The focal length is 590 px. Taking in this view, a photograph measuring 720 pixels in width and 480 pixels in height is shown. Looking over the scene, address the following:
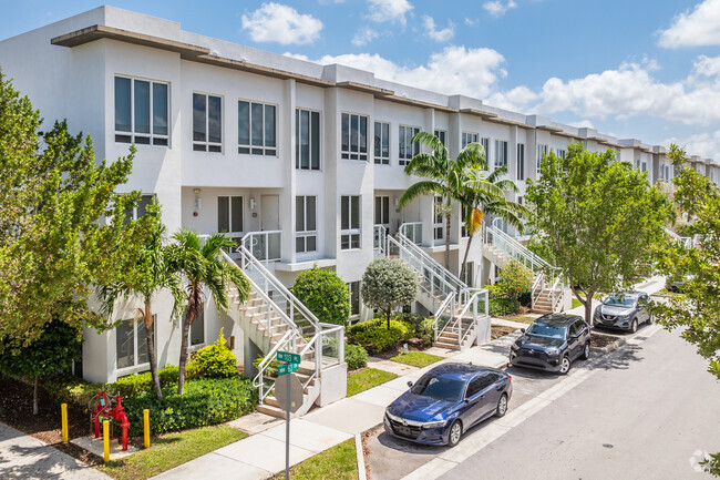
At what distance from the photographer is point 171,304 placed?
1605cm

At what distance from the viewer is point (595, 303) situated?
1204 inches

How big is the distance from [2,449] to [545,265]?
23000mm

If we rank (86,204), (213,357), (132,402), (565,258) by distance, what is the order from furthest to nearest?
(565,258) → (213,357) → (132,402) → (86,204)

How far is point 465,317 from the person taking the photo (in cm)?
2261

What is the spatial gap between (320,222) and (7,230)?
1108cm

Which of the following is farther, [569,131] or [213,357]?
[569,131]

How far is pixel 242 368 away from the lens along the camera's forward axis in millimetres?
18000

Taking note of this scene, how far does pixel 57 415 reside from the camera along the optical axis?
47.0 ft

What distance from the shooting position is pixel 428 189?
81.5 feet

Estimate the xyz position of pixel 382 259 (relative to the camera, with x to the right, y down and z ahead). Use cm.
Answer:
(81, 71, 2125)

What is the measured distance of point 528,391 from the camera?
1703cm

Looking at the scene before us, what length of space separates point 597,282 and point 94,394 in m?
16.7

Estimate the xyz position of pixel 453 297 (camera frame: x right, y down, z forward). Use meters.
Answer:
(3.53, 2.17, 22.45)

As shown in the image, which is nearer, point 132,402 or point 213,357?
point 132,402

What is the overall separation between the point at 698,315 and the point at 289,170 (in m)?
13.3

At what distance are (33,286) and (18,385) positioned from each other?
23.9 feet

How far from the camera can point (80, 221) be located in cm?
1132

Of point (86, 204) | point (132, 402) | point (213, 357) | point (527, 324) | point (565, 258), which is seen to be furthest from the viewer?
point (527, 324)

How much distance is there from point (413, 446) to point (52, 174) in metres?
9.38

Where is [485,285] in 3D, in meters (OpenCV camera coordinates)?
(6.59, 2.38, 31.16)

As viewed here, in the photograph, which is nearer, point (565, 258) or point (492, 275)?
point (565, 258)

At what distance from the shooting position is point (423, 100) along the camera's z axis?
87.6 ft
